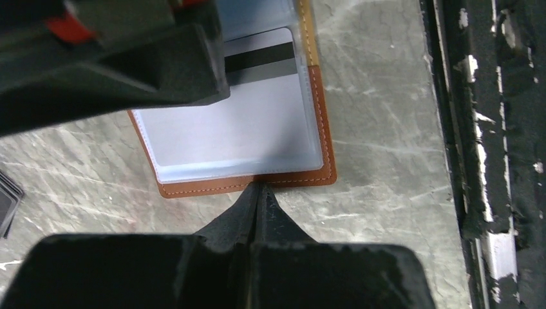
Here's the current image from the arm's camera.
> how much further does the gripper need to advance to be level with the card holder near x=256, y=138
0.5 in.
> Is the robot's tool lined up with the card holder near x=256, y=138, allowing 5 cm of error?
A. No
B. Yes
B
